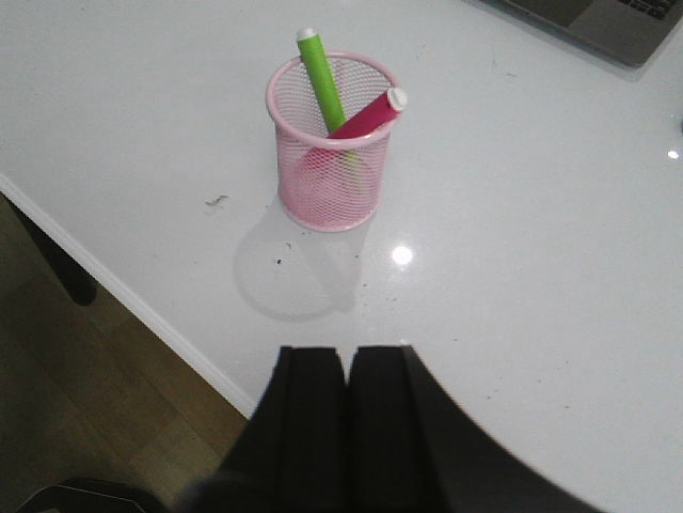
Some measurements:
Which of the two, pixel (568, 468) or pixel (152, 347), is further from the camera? pixel (152, 347)
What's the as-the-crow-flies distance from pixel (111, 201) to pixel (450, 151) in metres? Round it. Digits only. 0.28
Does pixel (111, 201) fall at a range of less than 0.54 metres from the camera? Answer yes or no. Yes.
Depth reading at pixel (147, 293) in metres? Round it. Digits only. 0.37
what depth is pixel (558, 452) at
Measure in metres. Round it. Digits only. 0.33
